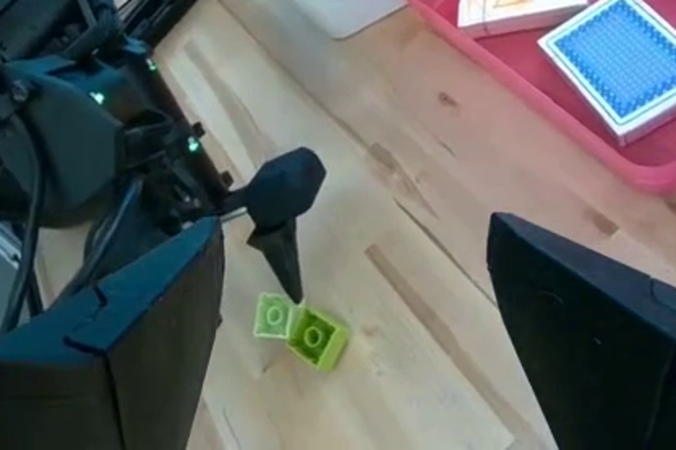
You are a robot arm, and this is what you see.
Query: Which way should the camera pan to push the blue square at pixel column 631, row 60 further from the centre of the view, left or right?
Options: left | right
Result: left
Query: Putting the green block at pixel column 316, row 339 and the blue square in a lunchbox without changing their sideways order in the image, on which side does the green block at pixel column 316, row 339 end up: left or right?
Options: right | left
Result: left
